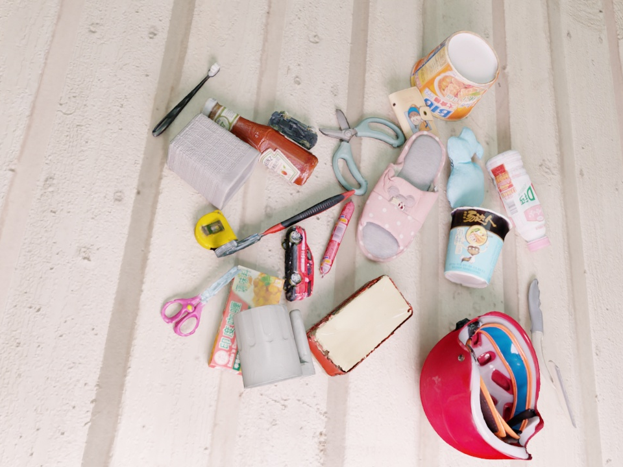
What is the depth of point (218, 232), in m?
0.905
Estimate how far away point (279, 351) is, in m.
0.810
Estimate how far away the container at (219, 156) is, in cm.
92.3
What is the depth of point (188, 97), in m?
0.973
